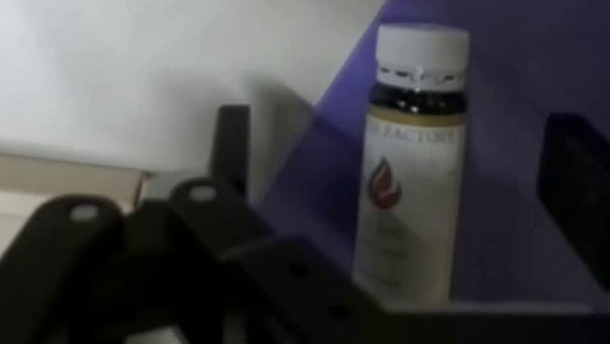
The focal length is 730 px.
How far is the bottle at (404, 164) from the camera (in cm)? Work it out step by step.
True size ≈ 2.3 cm
Edge pixels: (362, 161), (462, 170)
Size in the image = sqrt((462 - 362)^2 + (170 - 161)^2) = 100 px
Distance = focal length * true size / size in the image = 730 * 2.3 / 100 = 16.8 cm
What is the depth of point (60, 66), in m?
0.183
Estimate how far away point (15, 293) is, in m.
0.095
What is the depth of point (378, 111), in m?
0.172
